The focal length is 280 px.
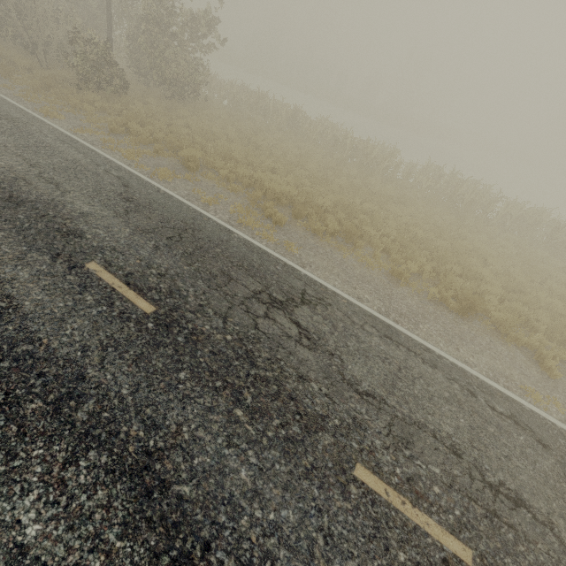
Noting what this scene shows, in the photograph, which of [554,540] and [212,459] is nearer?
[212,459]

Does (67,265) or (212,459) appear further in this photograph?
(67,265)

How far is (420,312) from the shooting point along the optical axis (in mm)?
7734

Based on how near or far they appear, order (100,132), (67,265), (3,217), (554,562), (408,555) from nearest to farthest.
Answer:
(408,555) < (554,562) < (67,265) < (3,217) < (100,132)

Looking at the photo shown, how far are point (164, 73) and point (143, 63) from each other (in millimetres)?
2573

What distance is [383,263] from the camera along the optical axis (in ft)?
30.5

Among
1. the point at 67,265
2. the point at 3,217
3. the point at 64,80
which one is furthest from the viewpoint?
the point at 64,80

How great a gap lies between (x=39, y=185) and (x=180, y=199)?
3354 millimetres

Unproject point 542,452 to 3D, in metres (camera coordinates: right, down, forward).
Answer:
(4.64, 3.03, 5.06)

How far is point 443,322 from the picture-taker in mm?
7672

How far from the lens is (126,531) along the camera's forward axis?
2936mm

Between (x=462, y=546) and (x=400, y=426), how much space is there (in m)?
1.48

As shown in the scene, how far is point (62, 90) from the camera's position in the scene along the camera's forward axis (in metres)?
13.0

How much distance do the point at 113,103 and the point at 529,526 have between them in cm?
1996

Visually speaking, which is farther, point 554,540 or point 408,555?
point 554,540

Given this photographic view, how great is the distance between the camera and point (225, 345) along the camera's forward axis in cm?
492

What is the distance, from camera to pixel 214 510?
10.6ft

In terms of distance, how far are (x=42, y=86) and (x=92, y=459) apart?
17746 mm

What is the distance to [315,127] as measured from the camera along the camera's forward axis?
18.9 metres

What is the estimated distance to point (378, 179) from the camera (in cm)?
1566
